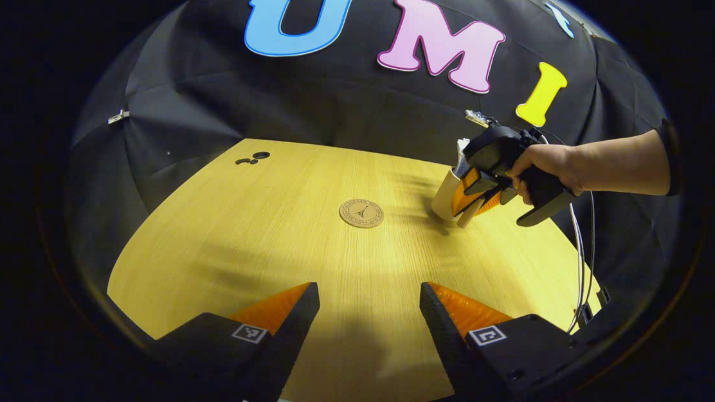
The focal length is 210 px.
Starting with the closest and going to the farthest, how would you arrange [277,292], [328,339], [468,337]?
[468,337], [328,339], [277,292]

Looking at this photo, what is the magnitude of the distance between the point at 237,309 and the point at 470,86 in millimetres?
781

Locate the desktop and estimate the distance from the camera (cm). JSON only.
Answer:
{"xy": [282, 248], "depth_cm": 31.4}

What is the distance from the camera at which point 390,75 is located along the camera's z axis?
46.5 centimetres

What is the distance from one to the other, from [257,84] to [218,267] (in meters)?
0.57

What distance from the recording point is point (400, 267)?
0.31 metres

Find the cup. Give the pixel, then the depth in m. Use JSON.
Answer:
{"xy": [445, 195], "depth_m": 0.391}

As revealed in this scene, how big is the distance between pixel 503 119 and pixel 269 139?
0.83 m

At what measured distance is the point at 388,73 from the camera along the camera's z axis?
0.46 meters

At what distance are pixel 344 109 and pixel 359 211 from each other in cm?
36.7

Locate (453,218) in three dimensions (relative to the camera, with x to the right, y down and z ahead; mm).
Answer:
(203, 43, 401)

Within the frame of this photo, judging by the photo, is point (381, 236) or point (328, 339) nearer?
point (328, 339)

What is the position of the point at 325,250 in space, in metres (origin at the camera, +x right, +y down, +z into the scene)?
(-0.053, 0.092, 0.325)

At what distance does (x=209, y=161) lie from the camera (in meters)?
0.60

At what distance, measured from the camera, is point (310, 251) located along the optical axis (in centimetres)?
31.8

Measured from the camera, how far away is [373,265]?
1.018 ft

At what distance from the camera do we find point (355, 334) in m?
0.21

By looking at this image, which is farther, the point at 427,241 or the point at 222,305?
the point at 427,241

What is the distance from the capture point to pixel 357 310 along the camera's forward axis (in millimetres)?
239
